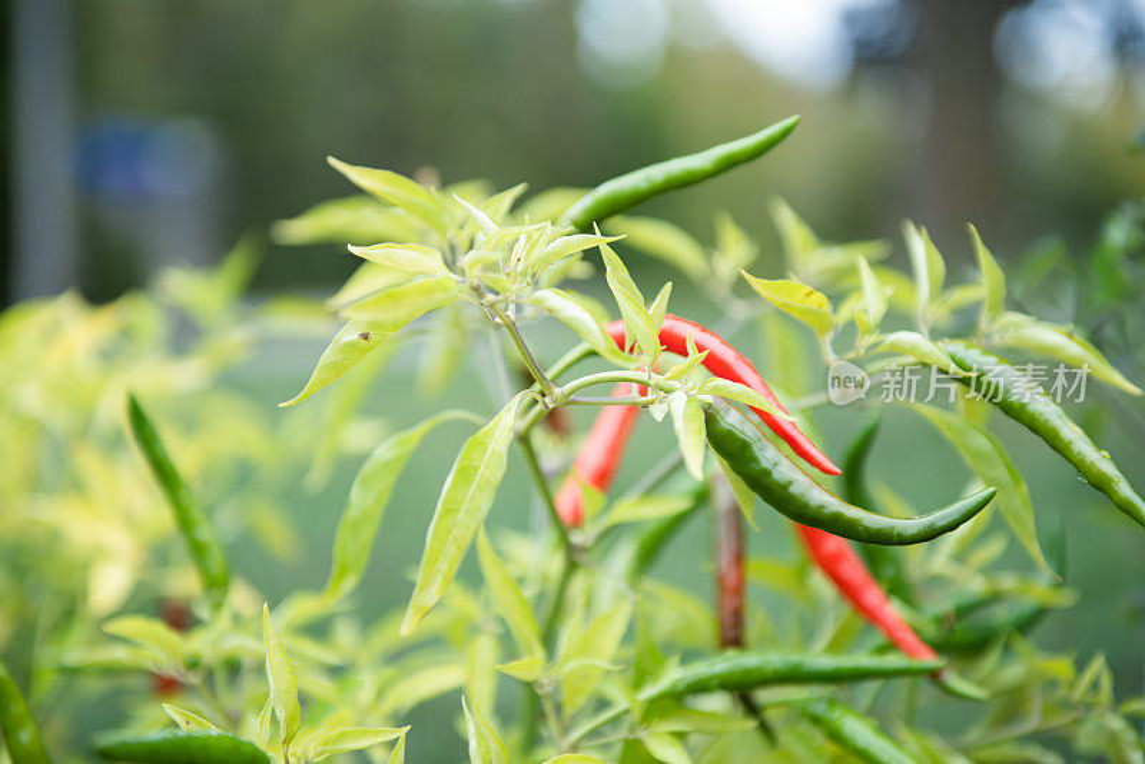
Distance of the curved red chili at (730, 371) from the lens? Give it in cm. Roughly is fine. About 37 centimetres.
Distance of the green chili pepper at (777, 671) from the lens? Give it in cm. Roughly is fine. About 40 centimetres.
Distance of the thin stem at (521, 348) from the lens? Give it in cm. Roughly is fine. About 35 centimetres.
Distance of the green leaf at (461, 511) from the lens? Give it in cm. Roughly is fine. About 35 centimetres.
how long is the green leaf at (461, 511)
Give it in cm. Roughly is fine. About 6 centimetres.
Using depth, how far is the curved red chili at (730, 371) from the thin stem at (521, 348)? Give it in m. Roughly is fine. About 0.06 metres.
